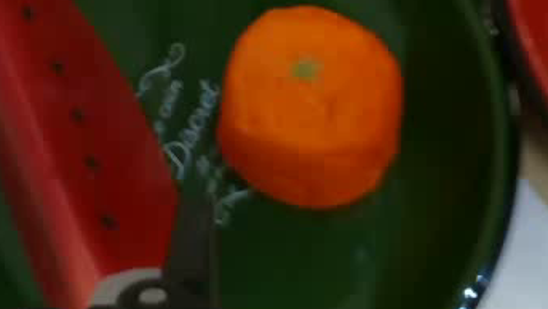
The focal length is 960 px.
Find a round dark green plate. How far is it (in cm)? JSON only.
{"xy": [408, 210], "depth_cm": 32.3}
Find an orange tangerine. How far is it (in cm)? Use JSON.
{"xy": [310, 104], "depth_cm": 29.2}
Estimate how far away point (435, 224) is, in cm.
31.5
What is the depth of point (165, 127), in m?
0.35
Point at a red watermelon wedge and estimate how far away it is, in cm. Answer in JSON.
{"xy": [48, 108], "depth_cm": 26.9}
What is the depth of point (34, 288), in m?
0.33
